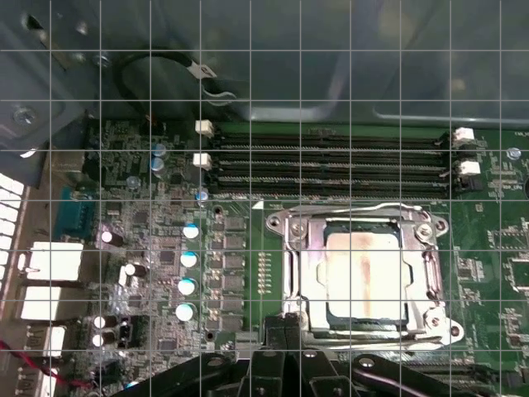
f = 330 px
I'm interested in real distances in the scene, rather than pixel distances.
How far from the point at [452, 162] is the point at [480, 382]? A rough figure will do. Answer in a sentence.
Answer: The straight-line distance between the point at [480, 382] and the point at [452, 162] is 4 inches.
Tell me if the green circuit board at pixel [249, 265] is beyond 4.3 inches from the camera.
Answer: yes
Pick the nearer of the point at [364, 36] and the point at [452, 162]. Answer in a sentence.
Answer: Between the point at [452, 162] and the point at [364, 36], the nearer to the camera turns out to be the point at [364, 36].
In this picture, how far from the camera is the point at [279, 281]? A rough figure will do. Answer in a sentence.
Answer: The camera sees the point at [279, 281] at a depth of 7 inches.
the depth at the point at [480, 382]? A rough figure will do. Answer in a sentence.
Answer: The point at [480, 382] is at a depth of 6 inches.
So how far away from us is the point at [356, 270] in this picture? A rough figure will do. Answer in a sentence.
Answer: Looking through the camera, the point at [356, 270] is about 7 inches away.
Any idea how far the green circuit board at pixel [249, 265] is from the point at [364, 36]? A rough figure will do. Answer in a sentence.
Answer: The green circuit board at pixel [249, 265] and the point at [364, 36] are 5 inches apart.
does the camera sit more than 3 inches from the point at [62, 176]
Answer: yes
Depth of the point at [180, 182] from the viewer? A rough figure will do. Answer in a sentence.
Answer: By my estimate, the point at [180, 182] is 7 inches from the camera.
